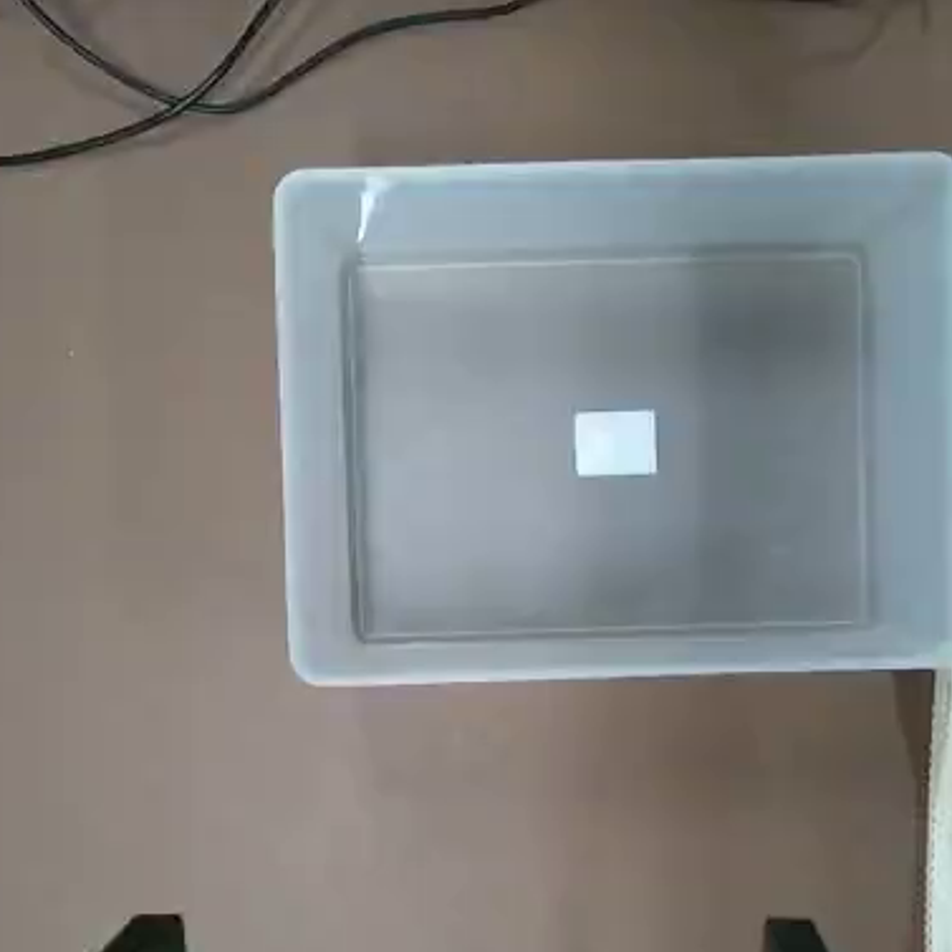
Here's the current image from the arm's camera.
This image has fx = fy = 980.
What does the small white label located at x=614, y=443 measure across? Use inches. 1.8
